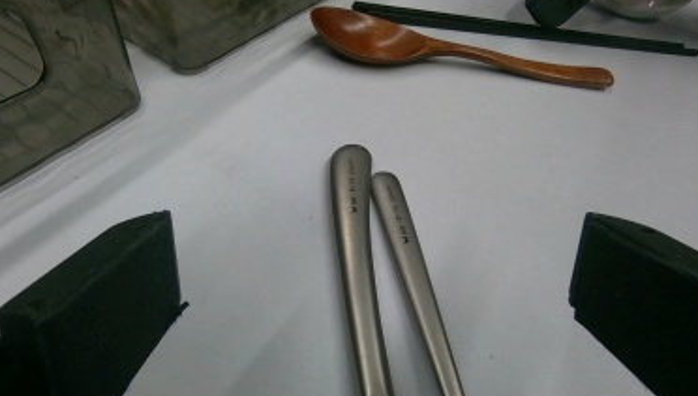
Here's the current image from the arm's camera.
From the camera, how far is pixel (77,147) in centimeters? Round it. Just the number.
17

What's the range from the camera to pixel (498,222) in centimeters? Round it. Just the number.
17

How far do you reckon pixel (498,222) is from pixel (77,147) in centimeters? Round it. Just the number.
18

For this image, is pixel (423,391) less than 21cm away from the camera? (Y/N)
Y

Tell me the distance from the camera to pixel (678,23). (in centimeters) Round it. Just the number.
33

Pixel (447,203) closer than pixel (308,342)? (Y/N)
N

